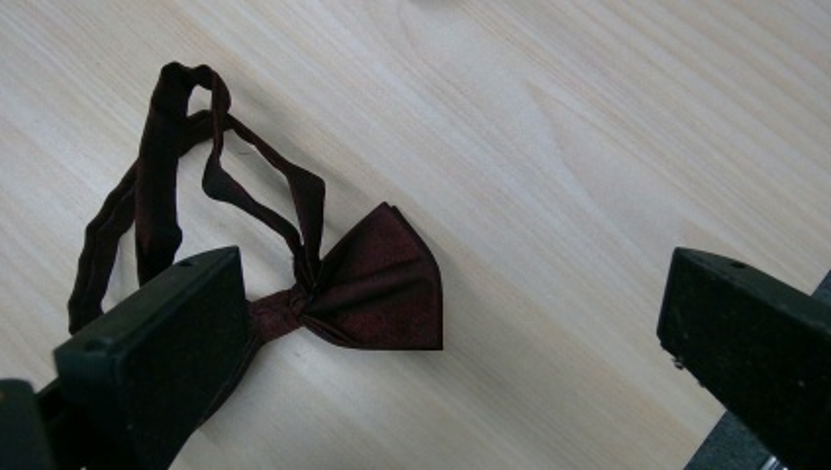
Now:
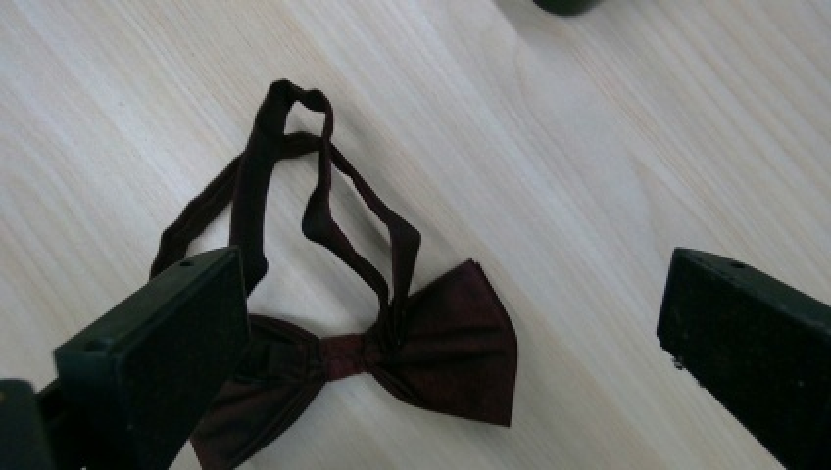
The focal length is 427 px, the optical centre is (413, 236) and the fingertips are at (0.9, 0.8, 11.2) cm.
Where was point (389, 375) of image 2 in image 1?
[317, 320]
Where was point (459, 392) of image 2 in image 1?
[389, 326]
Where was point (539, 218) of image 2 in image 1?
[448, 155]
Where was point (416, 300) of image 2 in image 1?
[337, 249]
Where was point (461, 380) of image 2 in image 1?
[389, 315]
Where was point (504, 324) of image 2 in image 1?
[425, 255]
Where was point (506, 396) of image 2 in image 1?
[434, 321]
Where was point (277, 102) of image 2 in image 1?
[172, 85]
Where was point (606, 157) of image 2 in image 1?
[501, 88]
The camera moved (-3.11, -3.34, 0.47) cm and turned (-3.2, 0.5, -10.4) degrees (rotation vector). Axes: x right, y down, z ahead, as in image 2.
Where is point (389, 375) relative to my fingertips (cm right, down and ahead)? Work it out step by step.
Same point in image 1: (317, 320)
Lens distortion: small
With the camera's turn undone = (317, 320) rotated by (3.2, -0.5, 10.4) degrees = (303, 277)
Parallax in y = 277 − 375 = -98 px
Pixels from centre = 277 − 236 = 41 px
Depth = (focal length × move down − pixels from centre × move ahead) ÷ parallax = (427 × (-3.34) − 41 × 0.47) ÷ (-98) = (-1426.18 − 19.27) ÷ (-98) = -1445.45 ÷ (-98) = 14.7 cm
Right of the camera = (x − centre x) × depth ÷ focal length = (389 − 413) × 14.7 ÷ 427 = -0.8 cm
Down from the camera = (y − centre y) × depth ÷ focal length = (375 − 236) × 14.7 ÷ 427 = 4.8 cm
Offset = (right, down, depth) − fingertips = (-0.8, 4.8, 14.7) − (0.9, 0.8, 11.2) = (-1.7, 4.0, 3.5) cm
Between the fingers? no
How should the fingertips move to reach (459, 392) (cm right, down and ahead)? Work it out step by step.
Same point in image 1: (389, 326)
Lens distortion: small
With the camera's turn undone = (389, 326) rotated by (3.2, -0.5, 10.4) degrees = (372, 295)
Parallax in y = 295 − 392 = -97 px
Pixels from centre = 295 − 236 = 59 px
Depth = (focal length × move down − pixels from centre × move ahead) ÷ parallax = (427 × (-3.34) − 59 × 0.47) ÷ (-97) = (-1426.18 − 27.73) ÷ (-97) = -1453.91 ÷ (-97) = 15.0 cm
Right of the camera = (x − centre x) × depth ÷ focal length = (459 − 413) × 15.0 ÷ 427 = 1.6 cm
Down from the camera = (y − centre y) × depth ÷ focal length = (392 − 236) × 15.0 ÷ 427 = 5.5 cm
Offset = (right, down, depth) − fingertips = (1.6, 5.5, 15.0) − (0.9, 0.8, 11.2) = (0.7, 4.7, 3.8) cm
Between the fingers? no
